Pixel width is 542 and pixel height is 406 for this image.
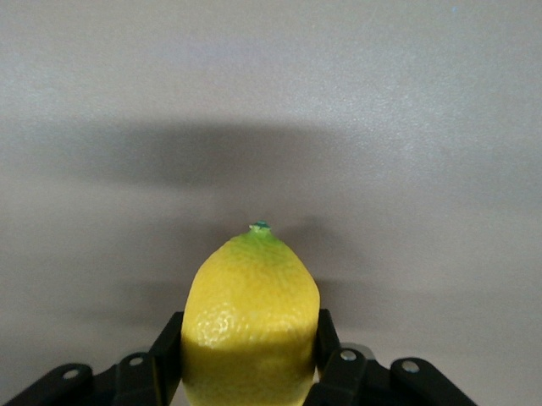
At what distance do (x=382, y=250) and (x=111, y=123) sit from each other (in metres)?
0.154

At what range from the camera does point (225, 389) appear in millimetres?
114

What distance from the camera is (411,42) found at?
149mm

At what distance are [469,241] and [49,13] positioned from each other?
23.7cm

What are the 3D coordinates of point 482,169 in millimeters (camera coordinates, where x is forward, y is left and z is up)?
(158, -102, 17)

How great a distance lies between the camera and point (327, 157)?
0.162 metres

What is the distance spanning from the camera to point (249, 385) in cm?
11.3

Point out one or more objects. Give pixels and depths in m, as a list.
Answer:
- lemon (251,317): 0.114 m

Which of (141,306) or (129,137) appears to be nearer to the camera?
(129,137)

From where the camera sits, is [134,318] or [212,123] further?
[134,318]

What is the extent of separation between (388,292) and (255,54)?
13.9cm

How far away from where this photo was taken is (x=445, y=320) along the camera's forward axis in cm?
17.6

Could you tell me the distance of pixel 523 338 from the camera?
17.5 centimetres

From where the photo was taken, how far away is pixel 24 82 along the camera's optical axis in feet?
0.542

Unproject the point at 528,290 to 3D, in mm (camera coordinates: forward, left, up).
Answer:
(169, -134, -45)

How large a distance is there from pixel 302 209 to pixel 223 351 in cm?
8.1

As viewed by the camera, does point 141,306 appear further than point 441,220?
Yes

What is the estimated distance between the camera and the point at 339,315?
0.590 ft
